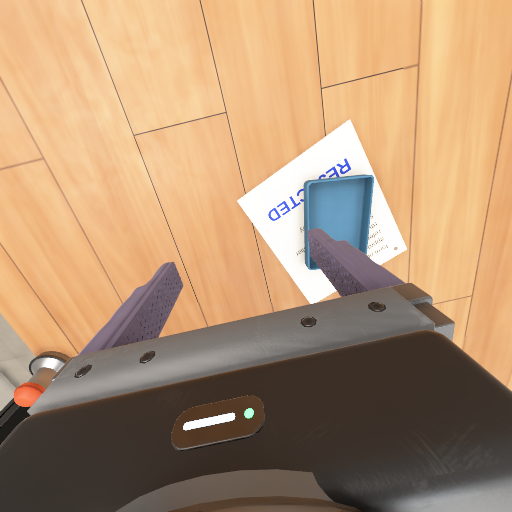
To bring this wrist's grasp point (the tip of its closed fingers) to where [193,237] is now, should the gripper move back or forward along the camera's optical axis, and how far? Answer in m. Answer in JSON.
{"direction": "forward", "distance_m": 0.150}

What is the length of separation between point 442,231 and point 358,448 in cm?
43.1

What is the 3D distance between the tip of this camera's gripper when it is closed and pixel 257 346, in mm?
125

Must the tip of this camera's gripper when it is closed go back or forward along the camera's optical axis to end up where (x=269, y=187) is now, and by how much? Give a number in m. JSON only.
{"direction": "forward", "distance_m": 0.126}

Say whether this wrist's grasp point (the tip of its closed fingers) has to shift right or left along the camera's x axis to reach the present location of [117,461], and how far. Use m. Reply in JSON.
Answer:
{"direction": "left", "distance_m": 0.016}

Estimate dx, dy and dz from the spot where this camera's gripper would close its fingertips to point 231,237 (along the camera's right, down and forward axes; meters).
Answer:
(-0.027, -0.031, 0.153)

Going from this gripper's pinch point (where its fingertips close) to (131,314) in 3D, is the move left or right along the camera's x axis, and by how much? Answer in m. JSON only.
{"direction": "left", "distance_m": 0.055}

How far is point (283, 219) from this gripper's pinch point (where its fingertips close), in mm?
164

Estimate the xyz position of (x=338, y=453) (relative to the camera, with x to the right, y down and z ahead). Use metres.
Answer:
(0.013, 0.032, 0.036)

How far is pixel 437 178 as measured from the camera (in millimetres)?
324

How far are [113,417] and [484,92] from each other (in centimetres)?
47.2

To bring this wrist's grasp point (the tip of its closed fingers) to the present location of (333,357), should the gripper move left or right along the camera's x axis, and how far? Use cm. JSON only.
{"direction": "right", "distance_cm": 2.9}

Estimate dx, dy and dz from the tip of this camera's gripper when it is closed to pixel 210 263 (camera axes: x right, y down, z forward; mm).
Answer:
(-61, 9, 167)

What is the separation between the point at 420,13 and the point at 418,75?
0.192 ft

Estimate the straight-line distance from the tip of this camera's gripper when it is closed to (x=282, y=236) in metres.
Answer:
0.166

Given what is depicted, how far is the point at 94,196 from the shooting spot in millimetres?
305

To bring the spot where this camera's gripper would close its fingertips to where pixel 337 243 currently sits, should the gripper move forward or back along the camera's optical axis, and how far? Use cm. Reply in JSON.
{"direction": "back", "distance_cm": 4.5}

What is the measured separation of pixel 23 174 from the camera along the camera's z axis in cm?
29.0

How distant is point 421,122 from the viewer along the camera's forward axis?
0.969 feet

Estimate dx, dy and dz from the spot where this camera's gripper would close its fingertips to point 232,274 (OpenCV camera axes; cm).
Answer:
(-2.8, 2.8, 17.7)
